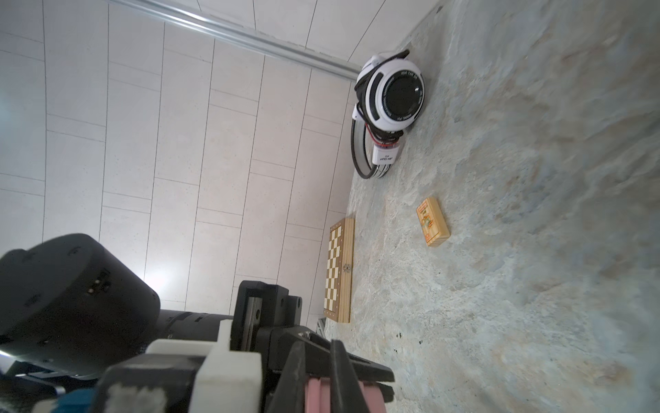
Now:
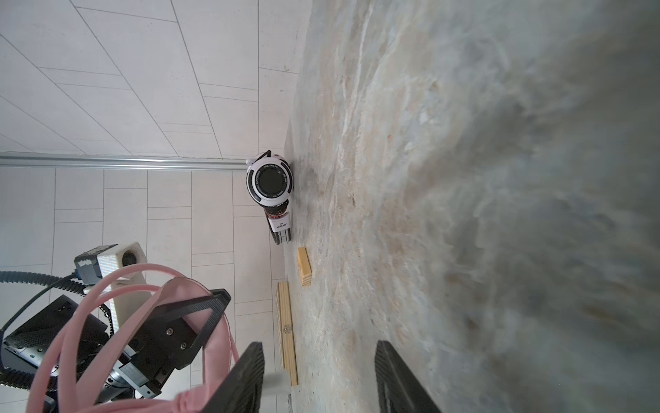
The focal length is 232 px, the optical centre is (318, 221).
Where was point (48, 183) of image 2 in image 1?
[99, 22]
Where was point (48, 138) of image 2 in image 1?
out of view
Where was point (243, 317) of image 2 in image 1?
[292, 239]
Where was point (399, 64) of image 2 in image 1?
out of view
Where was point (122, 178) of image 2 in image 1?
[184, 41]
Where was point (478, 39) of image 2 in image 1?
out of view
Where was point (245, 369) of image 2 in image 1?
on the gripper
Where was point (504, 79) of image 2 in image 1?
out of view
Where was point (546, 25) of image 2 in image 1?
out of view
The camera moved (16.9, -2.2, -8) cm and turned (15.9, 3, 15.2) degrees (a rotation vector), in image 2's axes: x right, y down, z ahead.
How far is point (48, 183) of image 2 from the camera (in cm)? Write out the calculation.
In image 1: (99, 22)
Lens distortion: small, but non-square pixels can throw off triangulation
Estimated depth ≈ 70.7 cm
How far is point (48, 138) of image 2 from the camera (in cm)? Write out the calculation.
In image 1: out of view, so can't triangulate
Estimated depth ≈ 62.0 cm
